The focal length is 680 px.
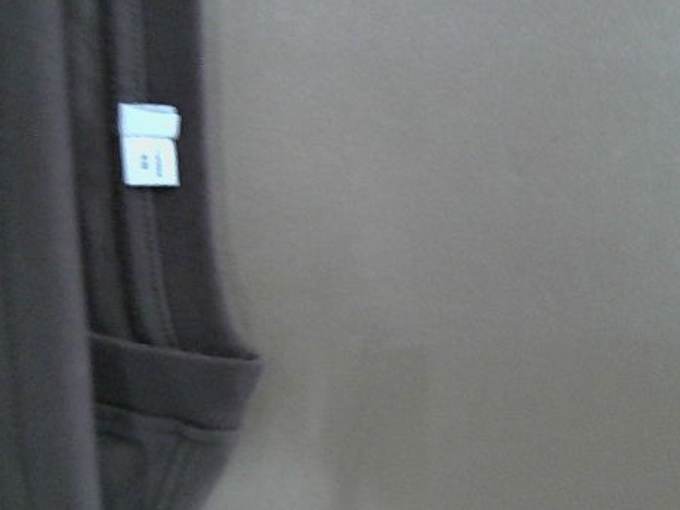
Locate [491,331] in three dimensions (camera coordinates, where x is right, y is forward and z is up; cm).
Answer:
(4.3, 19.4, -2.2)

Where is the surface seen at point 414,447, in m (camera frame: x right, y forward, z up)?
(0.021, 0.188, -0.053)

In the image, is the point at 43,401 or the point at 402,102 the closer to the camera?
the point at 43,401

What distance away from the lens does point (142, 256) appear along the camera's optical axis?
6.48 inches

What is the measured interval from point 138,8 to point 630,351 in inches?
6.57

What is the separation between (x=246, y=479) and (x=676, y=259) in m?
0.143

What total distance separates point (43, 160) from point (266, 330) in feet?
0.218

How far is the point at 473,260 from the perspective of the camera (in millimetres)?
191

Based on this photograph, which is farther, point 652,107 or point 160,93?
point 652,107

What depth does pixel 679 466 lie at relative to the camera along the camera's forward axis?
0.214 meters

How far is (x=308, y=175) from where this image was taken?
0.177m

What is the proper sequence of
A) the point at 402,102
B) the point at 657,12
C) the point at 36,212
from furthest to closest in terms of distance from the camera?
the point at 657,12 → the point at 402,102 → the point at 36,212

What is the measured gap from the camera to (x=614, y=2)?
0.201 meters

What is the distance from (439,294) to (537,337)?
0.033 metres

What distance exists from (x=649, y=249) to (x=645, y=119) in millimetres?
39

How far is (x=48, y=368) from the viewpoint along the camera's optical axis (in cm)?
15.5

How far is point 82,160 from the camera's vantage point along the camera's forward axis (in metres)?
0.160

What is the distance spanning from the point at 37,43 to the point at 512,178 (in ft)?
0.412

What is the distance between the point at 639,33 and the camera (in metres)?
0.204

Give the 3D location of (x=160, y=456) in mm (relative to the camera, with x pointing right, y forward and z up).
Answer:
(-44, 167, -50)

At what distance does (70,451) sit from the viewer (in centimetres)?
15.6

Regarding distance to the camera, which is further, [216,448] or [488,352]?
[488,352]

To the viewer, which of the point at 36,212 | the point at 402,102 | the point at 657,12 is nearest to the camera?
the point at 36,212
